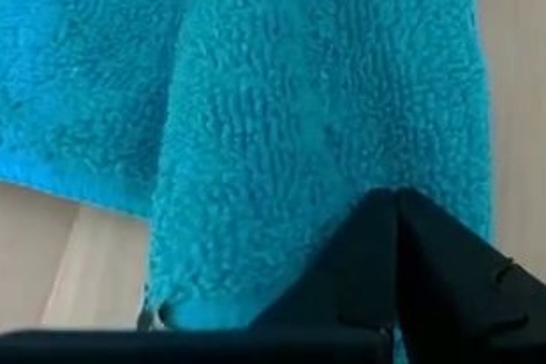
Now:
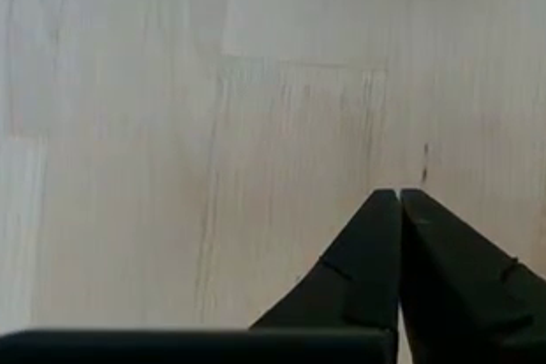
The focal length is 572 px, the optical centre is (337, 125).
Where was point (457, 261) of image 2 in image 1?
on the gripper
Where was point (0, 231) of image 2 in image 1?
out of view
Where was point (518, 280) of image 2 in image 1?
on the gripper
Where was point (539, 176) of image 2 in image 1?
out of view
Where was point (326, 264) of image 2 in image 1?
on the gripper
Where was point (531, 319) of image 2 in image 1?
on the gripper
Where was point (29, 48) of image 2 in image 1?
out of view
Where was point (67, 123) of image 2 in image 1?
out of view
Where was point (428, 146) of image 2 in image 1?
out of view
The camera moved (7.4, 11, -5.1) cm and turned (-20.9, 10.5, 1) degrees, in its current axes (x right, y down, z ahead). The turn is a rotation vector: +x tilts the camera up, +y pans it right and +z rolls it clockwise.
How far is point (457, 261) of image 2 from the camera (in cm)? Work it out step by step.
In image 1: it moves with the camera, so can't triangulate
Estimated depth ≈ 7.6 cm
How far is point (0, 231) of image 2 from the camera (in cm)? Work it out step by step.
In image 1: out of view, so can't triangulate
Estimated depth ≈ 15.9 cm
